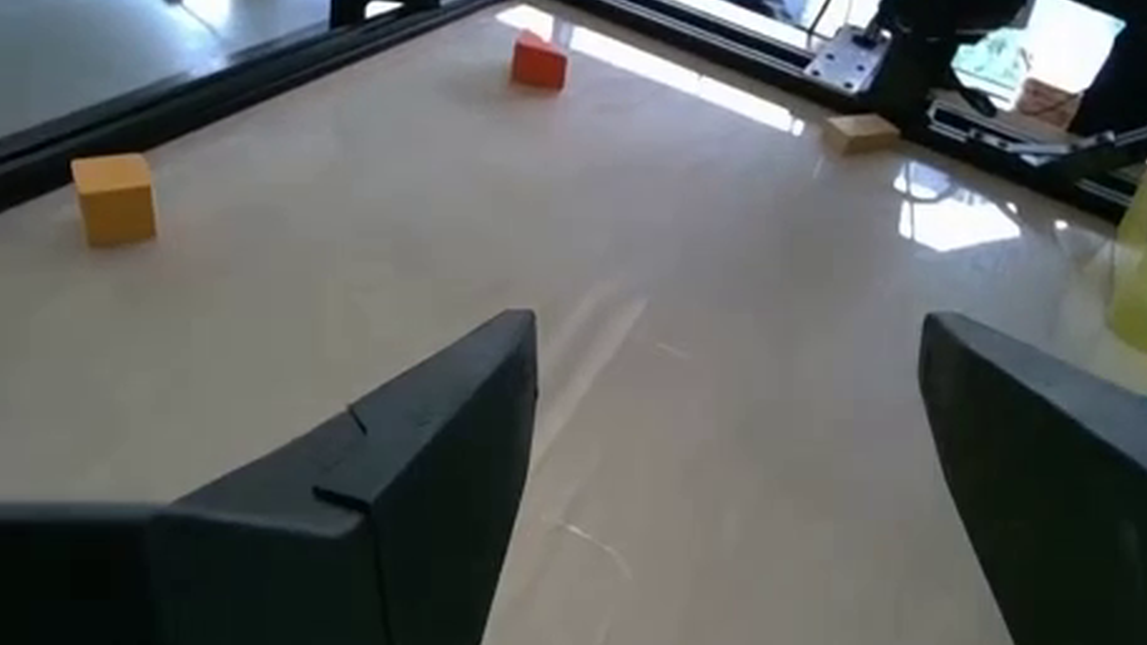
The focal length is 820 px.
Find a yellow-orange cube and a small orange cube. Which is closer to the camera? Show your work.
Yellow-orange cube: pixel (111, 179), depth ≈ 37.7 cm
Small orange cube: pixel (540, 58), depth ≈ 62.0 cm
Comparison: 37.7 < 62.0
Closer: yellow-orange cube
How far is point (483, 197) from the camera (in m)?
0.496
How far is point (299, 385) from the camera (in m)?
0.350
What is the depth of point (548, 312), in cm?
42.5
